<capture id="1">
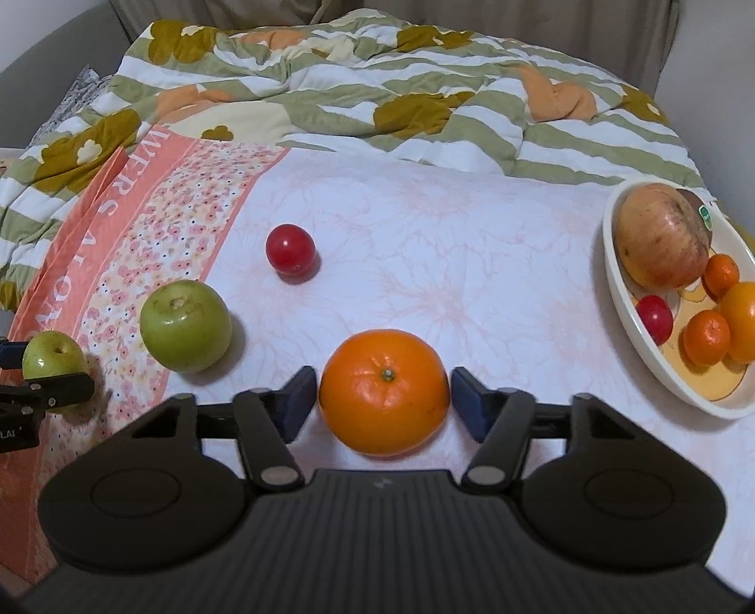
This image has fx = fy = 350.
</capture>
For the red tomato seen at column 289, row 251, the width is 1.2 in.
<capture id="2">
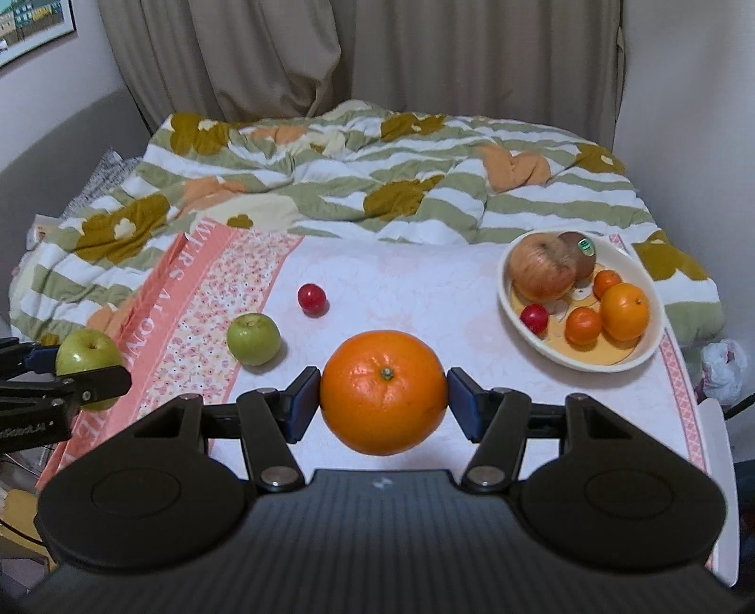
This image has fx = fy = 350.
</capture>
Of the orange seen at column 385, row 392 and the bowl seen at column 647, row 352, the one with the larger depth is the bowl.
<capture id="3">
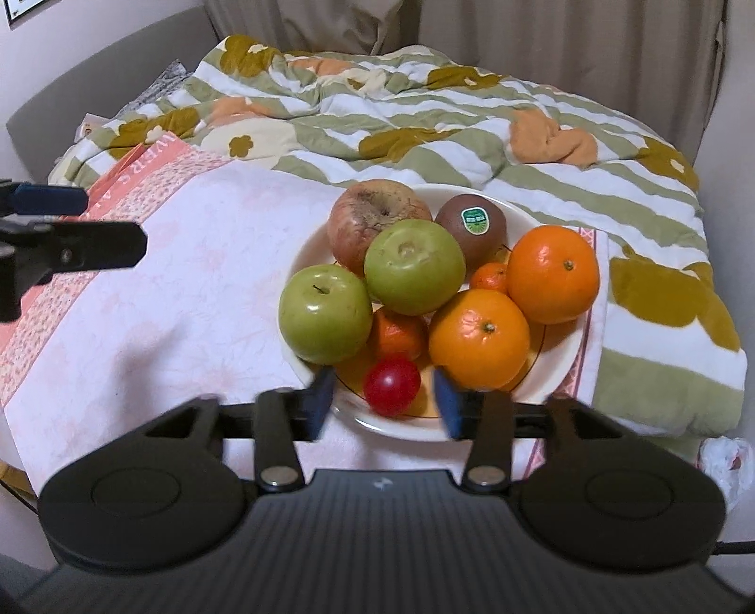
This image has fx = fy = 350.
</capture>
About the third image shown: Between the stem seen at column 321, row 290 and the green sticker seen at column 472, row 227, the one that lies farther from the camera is the green sticker.
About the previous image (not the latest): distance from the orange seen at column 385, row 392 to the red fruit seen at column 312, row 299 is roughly 10.0 in
